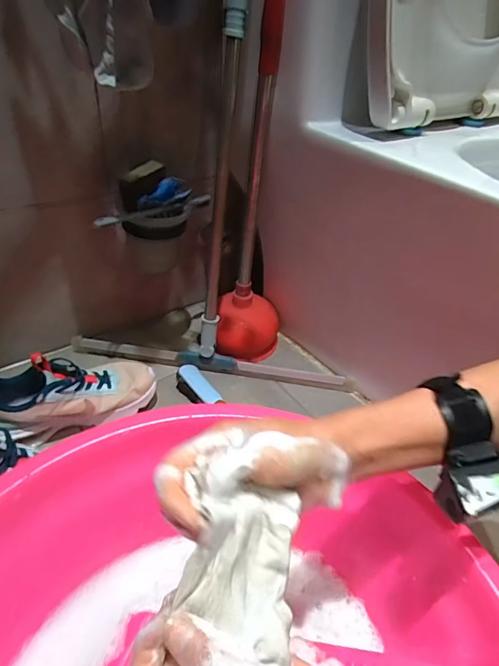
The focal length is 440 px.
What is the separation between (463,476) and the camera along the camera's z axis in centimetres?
30.2

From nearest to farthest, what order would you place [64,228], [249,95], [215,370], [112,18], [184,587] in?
[184,587] < [112,18] < [249,95] < [64,228] < [215,370]

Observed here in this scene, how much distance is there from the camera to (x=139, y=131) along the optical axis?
0.656m

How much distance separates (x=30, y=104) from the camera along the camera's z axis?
556mm

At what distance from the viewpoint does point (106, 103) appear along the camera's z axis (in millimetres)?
605

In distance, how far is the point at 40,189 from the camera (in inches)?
24.27

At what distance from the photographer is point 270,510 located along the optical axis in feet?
0.957

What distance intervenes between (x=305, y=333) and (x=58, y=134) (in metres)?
0.489

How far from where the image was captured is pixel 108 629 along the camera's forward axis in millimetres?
447

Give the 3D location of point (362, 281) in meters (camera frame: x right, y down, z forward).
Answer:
(0.175, -0.081, 0.665)

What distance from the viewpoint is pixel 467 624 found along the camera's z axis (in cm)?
36.8

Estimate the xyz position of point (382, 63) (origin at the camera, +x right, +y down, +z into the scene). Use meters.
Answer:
(0.172, -0.348, 0.535)

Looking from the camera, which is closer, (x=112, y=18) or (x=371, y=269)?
(x=112, y=18)

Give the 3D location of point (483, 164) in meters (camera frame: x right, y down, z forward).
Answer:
(0.348, -0.251, 0.615)

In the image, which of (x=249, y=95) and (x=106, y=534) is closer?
(x=106, y=534)

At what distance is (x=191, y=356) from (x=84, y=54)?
0.451 m

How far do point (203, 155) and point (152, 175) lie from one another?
0.151 metres

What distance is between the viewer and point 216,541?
0.265 m

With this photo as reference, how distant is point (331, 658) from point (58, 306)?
0.608 metres

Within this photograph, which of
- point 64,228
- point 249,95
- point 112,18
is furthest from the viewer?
point 64,228

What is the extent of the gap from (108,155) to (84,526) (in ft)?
1.619

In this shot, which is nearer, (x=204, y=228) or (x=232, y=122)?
(x=232, y=122)

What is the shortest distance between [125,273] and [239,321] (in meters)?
0.212
